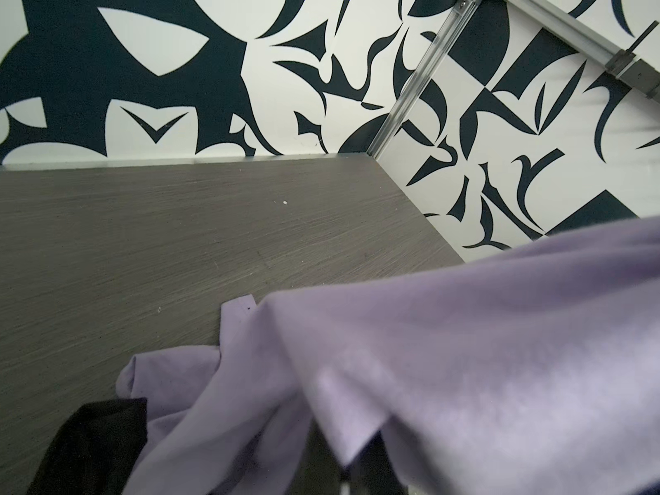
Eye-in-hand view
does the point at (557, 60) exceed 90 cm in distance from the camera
No.

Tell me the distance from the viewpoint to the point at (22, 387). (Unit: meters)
0.232 m.

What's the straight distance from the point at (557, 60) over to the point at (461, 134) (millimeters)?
217 mm.

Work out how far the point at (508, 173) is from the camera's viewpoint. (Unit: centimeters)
63.8 cm.

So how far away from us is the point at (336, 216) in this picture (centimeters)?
55.4 cm.

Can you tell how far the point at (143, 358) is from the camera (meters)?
0.274 m.

